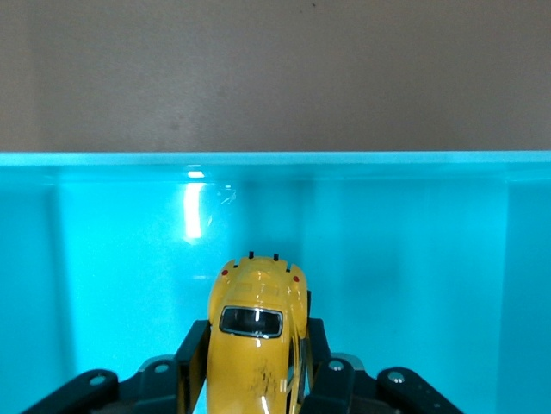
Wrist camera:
what depth is pixel <504, 293> at
Use inches. 8.9
Would you say pixel <282, 168> is behind pixel <338, 385>, depth-wise, from the camera's view? Yes.
What's the distance to pixel <185, 121> from the camera position (inches)? 7.8
If I'm looking through this camera, how far away is pixel <252, 247> (inches)? 8.1
